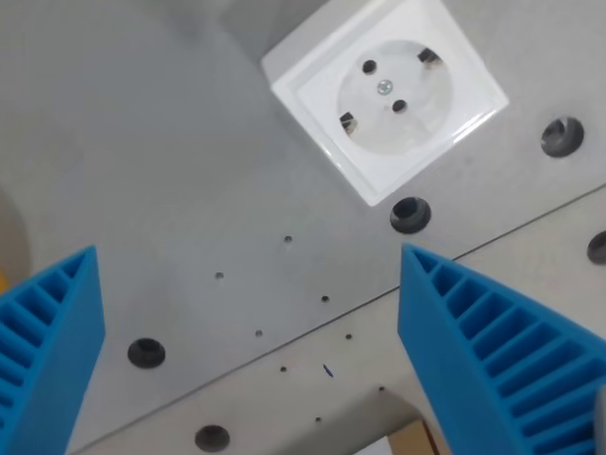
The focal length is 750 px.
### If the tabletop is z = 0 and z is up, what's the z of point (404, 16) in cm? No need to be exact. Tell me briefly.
Its height is 5 centimeters.

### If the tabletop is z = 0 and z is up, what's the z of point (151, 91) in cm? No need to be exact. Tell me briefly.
It's 0 centimeters up.

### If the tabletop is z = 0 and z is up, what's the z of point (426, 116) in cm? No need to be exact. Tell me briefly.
It's 4 centimeters up.

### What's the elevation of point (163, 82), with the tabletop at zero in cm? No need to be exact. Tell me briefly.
It's 0 centimeters up.

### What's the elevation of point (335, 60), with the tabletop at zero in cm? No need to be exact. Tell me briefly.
It's 5 centimeters up.

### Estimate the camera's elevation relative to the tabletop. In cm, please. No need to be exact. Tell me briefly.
The camera is at 31 centimeters.

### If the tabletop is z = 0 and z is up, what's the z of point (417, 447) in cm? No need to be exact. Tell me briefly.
It's 2 centimeters up.

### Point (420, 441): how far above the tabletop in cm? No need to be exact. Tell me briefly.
It's 2 centimeters up.

